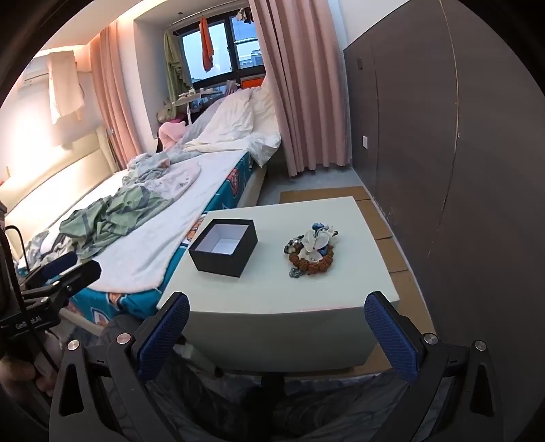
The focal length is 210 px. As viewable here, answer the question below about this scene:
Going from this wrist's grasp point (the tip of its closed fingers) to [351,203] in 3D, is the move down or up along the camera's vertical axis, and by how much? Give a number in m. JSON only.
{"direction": "up", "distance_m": 0.119}

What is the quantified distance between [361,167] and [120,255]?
1.755 m

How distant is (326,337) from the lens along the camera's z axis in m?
0.355

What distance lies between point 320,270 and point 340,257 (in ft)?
0.192

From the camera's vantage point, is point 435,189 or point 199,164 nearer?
point 435,189

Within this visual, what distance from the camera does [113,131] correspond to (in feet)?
5.646

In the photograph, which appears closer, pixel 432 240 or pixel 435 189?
pixel 435 189

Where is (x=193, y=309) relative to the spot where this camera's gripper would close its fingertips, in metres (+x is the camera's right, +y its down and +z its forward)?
(-0.148, 0.100, 0.214)

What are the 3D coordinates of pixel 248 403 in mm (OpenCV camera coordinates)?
(-82, 527, 492)

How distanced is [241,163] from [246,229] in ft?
2.591

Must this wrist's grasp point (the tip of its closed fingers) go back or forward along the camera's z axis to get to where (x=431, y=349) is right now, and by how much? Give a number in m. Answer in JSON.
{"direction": "back", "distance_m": 0.075}

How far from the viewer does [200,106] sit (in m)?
2.269

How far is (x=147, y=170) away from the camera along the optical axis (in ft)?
3.567

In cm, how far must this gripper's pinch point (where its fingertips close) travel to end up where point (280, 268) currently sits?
27.7

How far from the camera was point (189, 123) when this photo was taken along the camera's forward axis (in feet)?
6.034

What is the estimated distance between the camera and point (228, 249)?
47.6 centimetres

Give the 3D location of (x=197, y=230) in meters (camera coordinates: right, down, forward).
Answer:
(-0.219, -0.009, 0.563)

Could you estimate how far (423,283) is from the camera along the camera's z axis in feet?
2.382

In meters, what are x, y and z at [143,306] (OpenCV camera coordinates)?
(-0.285, 0.157, 0.372)

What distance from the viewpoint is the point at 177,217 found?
0.652 m

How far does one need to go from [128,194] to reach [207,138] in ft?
3.129

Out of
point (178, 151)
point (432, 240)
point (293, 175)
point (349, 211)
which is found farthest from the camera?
point (293, 175)

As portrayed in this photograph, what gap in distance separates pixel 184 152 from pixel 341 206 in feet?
4.751

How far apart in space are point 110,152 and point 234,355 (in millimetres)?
2743

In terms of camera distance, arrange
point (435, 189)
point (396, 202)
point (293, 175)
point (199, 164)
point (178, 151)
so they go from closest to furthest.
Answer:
point (435, 189) → point (396, 202) → point (199, 164) → point (178, 151) → point (293, 175)

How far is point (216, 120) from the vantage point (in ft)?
5.498
